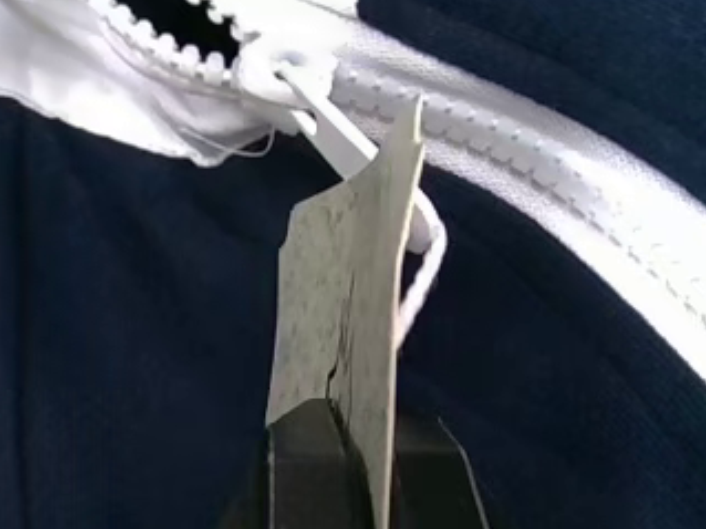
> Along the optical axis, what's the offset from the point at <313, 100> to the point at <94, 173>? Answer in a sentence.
The range offset of the point at <94, 173> beyond the point at <313, 100> is 35 millimeters.
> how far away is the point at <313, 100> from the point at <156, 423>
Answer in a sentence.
distance from the point at <156, 423> to the point at <313, 100> is roughly 53 millimeters
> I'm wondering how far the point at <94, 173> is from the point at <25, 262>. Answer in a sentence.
Going straight from the point at <25, 262> to the point at <94, 173> covers 19 millimeters.
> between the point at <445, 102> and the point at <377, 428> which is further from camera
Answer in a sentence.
Of the point at <445, 102> and the point at <377, 428>, the camera is farther from the point at <445, 102>.
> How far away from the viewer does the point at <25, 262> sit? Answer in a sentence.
From the lens, the point at <25, 262> is about 144 millimeters away.
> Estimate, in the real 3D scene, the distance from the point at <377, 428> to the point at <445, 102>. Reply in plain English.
Straight-line distance, the point at <377, 428> to the point at <445, 102>: 52 millimeters.
